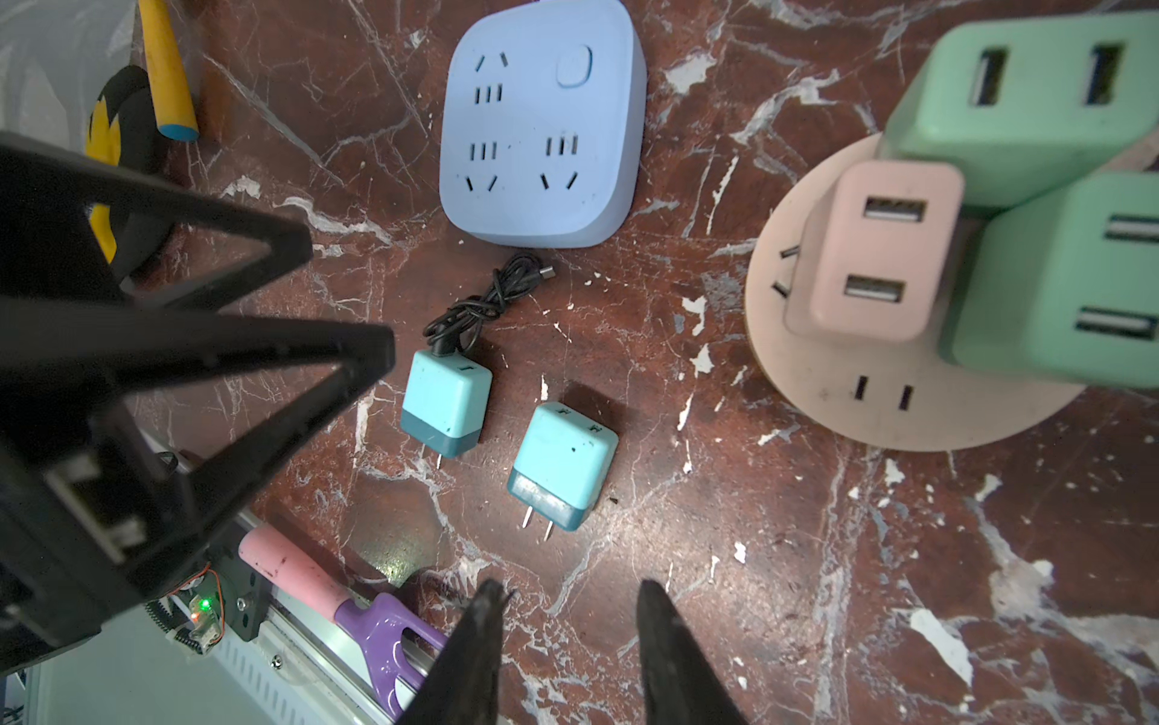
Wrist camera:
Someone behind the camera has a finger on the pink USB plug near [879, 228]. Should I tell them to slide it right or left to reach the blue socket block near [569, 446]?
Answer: left
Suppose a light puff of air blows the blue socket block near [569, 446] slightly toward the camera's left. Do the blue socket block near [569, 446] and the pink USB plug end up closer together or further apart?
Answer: further apart
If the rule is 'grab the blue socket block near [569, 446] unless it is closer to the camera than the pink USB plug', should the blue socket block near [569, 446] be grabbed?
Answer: yes
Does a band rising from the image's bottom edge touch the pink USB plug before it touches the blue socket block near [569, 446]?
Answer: no
